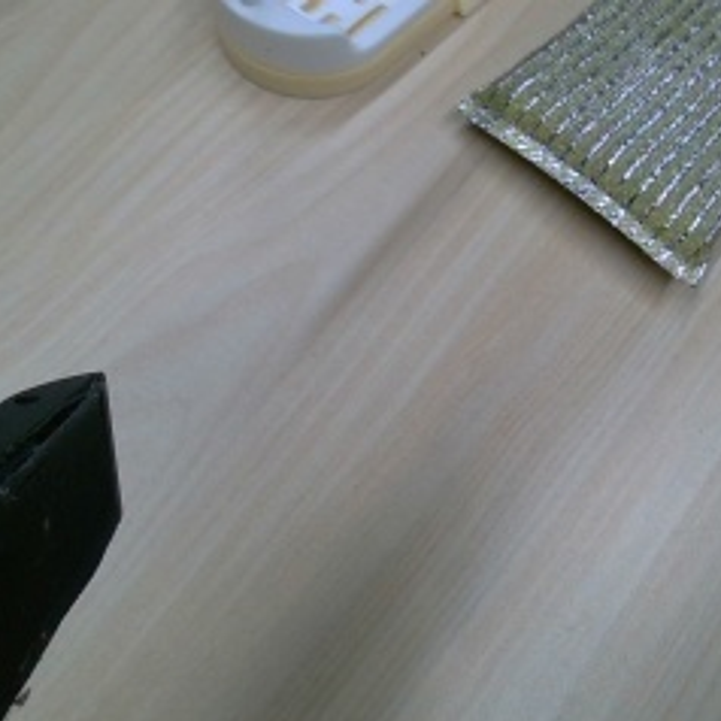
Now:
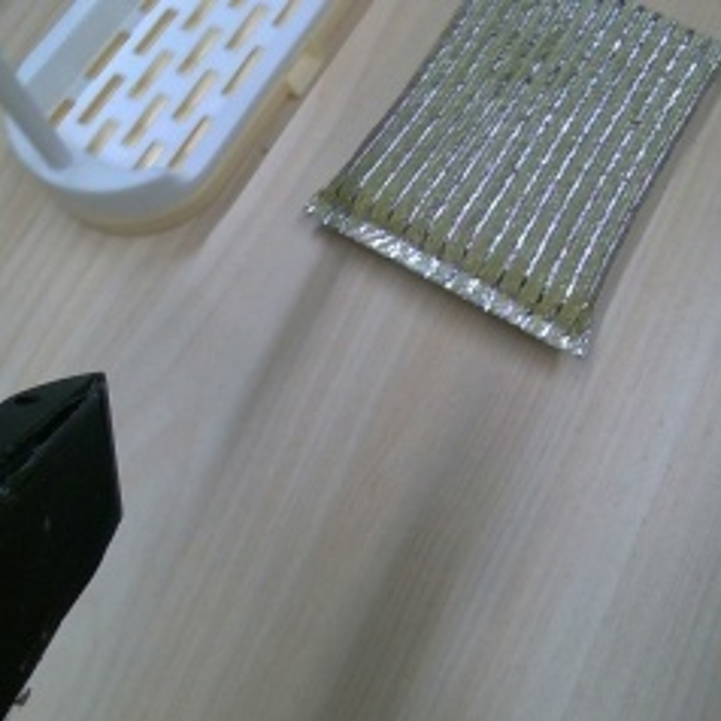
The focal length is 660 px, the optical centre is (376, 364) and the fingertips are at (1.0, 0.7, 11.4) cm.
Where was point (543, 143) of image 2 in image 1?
[692, 93]
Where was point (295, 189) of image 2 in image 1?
[445, 92]
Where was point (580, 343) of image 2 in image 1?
[694, 274]
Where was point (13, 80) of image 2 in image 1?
out of view
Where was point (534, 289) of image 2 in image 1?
[663, 215]
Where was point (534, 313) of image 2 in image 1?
[658, 238]
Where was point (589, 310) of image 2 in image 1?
[709, 246]
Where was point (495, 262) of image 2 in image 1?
[631, 182]
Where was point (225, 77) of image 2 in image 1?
out of view
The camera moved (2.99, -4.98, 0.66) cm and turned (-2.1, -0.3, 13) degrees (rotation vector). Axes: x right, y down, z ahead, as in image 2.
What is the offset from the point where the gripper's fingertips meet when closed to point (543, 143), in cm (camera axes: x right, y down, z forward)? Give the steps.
Same point in image 1: (692, 93)
Lens distortion: small
Corrected for the turn = (692, 93) rotated by (2.1, 0.3, -13) degrees = (629, -3)
Shift in y = -3 − 143 = -146 px
Pixels from centre = -3 − 364 = -367 px
Depth = (focal length × move down − pixels from centre × move ahead) ÷ shift = (660 × (-4.98) − (-367) × 0.66) ÷ (-146) = (-3286.8 − (-242.22)) ÷ (-146) = -3044.58 ÷ (-146) = 20.9 cm
Right of the camera = (x − centre x) × depth ÷ focal length = (543 − 376) × 20.9 ÷ 660 = 5.3 cm
Down from the camera = (y − centre y) × depth ÷ focal length = (143 − 364) × 20.9 ÷ 660 = -7.0 cm
Offset = (right, down, depth) − fingertips = (5.3, -7.0, 20.9) − (1.0, 0.7, 11.4) = (4.3, -7.7, 9.5) cm
Would the fingertips close on that exact spot? no
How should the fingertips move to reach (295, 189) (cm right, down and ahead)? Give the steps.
Same point in image 1: (445, 92)
Lens distortion: small
Corrected for the turn = (445, 92) rotated by (2.1, 0.3, -13) degrees = (383, 54)
Shift in y = 54 − 189 = -135 px
Pixels from centre = 54 − 364 = -310 px
Depth = (focal length × move down − pixels from centre × move ahead) ÷ shift = (660 × (-4.98) − (-310) × 0.66) ÷ (-135) = (-3286.8 − (-204.6)) ÷ (-135) = -3082.2 ÷ (-135) = 22.8 cm
Right of the camera = (x − centre x) × depth ÷ focal length = (295 − 376) × 22.8 ÷ 660 = -2.8 cm
Down from the camera = (y − centre y) × depth ÷ focal length = (189 − 364) × 22.8 ÷ 660 = -6.0 cm
Offset = (right, down, depth) − fingertips = (-2.8, -6.0, 22.8) − (1.0, 0.7, 11.4) = (-3.8, -6.7, 11.4) cm
Would the fingertips close on that exact spot? no
